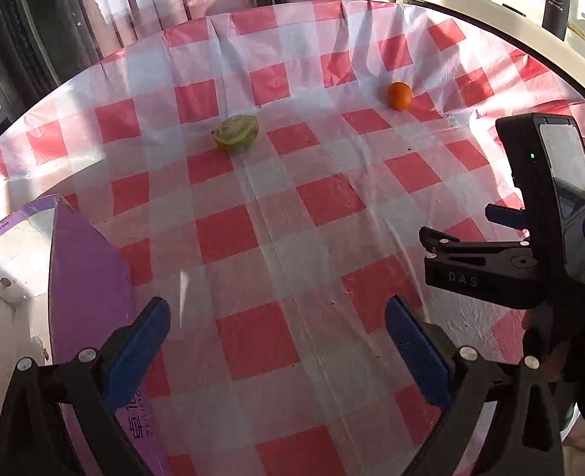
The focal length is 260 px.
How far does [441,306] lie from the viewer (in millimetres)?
204

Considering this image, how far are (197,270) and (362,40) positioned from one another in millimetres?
399

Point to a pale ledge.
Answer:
(530,34)

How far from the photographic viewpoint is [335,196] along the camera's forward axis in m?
0.27

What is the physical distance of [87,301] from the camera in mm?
138

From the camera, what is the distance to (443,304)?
204 millimetres

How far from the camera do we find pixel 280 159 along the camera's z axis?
30.8 cm

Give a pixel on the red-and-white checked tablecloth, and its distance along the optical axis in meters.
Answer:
[279,210], 0.269 meters

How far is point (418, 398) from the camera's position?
0.17 meters

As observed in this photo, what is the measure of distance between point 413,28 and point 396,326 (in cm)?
45.8

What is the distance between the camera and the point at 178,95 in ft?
0.92

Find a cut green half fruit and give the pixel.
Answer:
(236,133)

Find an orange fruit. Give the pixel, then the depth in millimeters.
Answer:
[399,95], 330 millimeters

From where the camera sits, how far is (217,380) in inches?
7.25

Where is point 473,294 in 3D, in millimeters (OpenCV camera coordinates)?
(111, 35, 132)

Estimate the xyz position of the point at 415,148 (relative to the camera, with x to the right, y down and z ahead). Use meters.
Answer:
(0.165, -0.117, 0.310)

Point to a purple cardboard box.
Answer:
(31,286)

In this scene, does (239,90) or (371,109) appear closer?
(239,90)

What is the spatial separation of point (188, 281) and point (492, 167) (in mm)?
413

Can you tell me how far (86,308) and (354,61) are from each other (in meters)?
0.45

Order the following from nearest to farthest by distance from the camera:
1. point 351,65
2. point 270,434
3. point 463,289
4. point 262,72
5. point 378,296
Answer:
point 463,289 < point 270,434 < point 378,296 < point 262,72 < point 351,65

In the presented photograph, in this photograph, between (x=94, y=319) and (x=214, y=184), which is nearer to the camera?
(x=94, y=319)
